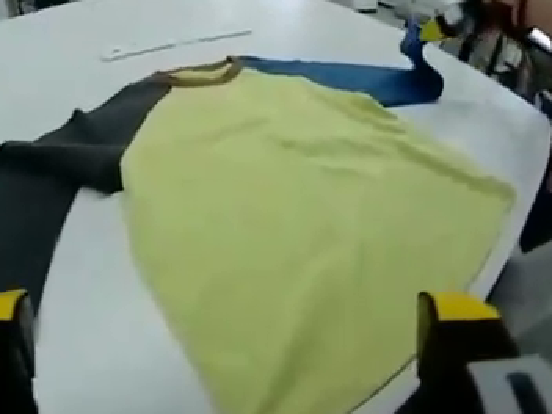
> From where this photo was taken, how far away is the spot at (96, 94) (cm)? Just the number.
36.9
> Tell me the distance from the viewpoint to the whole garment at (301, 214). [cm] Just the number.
27.5
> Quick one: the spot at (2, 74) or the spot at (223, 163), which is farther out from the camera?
spot at (2, 74)
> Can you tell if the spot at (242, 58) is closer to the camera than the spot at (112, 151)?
No
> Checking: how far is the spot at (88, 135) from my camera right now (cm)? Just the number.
30.4
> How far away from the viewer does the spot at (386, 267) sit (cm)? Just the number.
24.9
